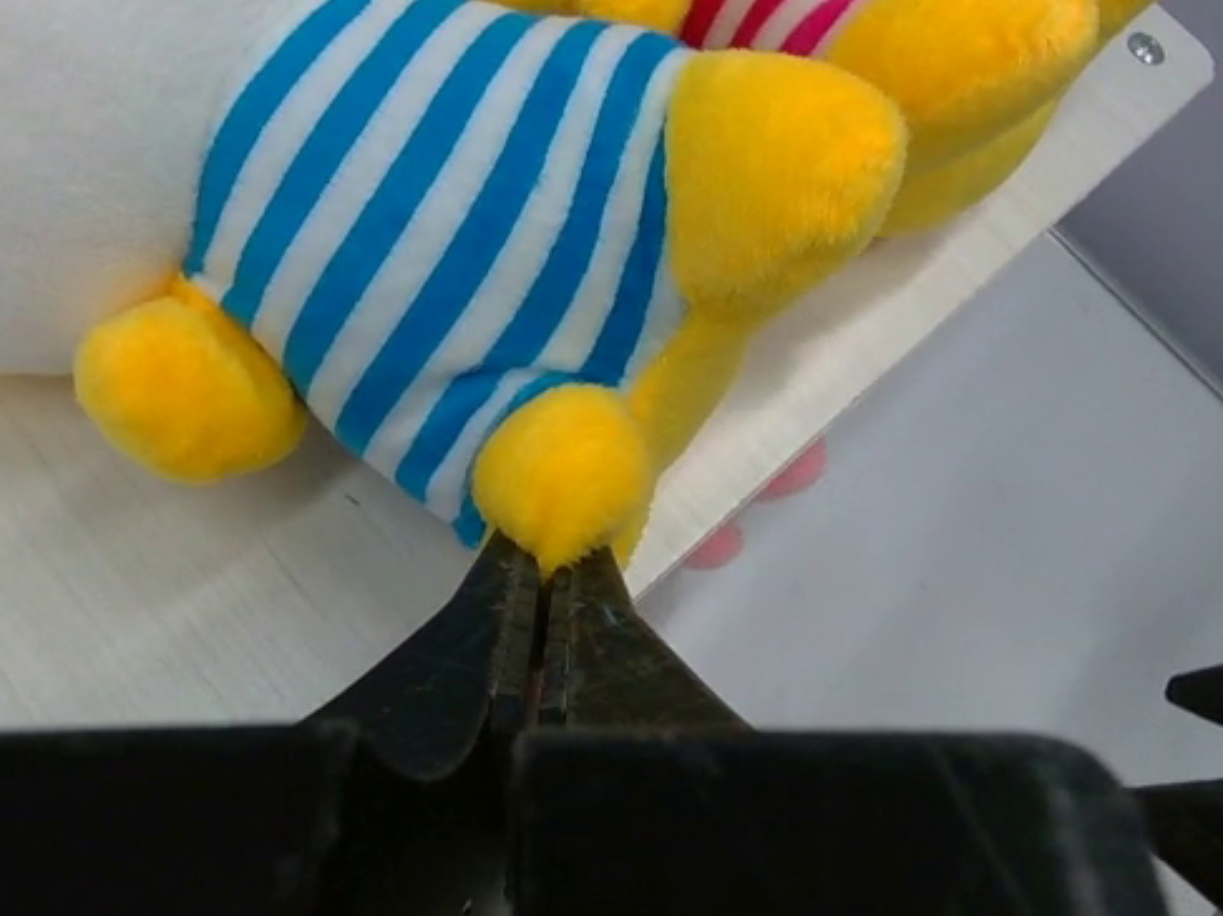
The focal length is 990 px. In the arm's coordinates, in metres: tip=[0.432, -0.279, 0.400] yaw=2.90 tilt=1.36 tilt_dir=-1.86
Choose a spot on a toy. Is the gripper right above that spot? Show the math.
Toy: at (522, 340)
Where the gripper would land: (554, 539)
Gap right in the picture ≈ -0.008 m
Gap up in the picture ≈ 0.022 m
Picture right, in the arm's axes = (cos(yaw), sin(yaw)) = (cos(2.90), sin(2.90)) = (-0.971, 0.239)
Picture up, in the arm's axes = (-sin(yaw), cos(yaw)) = (-0.239, -0.971)
Move = gap right × picture right + gap up × picture up = -0.008 × (-0.971, 0.239) + 0.022 × (-0.239, -0.971) = (0.003, -0.023) m
Goal = tip + move = (0.432, -0.279) + (0.003, -0.023) = (0.435, -0.302) m
Distance to move = √(0.003² + (-0.023)²) = 0.023 m
Lined up (within 0.02 m)? 0.023 ≥ 0.02, so no
